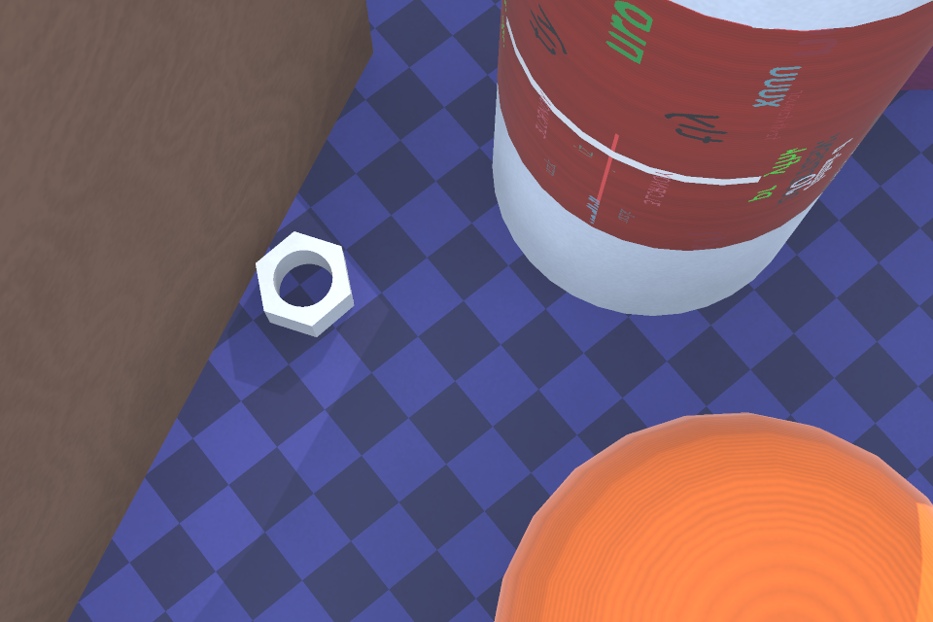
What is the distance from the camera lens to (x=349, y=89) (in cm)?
26.1

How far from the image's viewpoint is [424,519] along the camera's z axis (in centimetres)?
24.2

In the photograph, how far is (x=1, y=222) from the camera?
5.85 inches

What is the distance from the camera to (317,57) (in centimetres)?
23.3

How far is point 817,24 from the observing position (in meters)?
0.140

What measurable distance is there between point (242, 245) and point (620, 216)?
0.072m

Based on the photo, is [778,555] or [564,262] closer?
[778,555]

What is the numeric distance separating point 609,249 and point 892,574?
7.1cm

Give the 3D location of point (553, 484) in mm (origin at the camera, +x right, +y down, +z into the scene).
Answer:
(16, 32, 243)

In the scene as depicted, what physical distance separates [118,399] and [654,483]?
0.086 meters

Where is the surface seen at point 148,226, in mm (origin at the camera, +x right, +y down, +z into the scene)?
(-46, -12, 191)

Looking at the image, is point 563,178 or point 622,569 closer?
point 622,569

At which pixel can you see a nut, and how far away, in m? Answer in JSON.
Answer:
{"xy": [291, 259], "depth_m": 0.249}

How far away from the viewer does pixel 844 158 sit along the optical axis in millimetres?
196

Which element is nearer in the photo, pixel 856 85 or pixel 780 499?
pixel 856 85

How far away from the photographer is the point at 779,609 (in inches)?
6.72

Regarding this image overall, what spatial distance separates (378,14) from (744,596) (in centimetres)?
14.6

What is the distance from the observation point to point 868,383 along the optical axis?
248mm
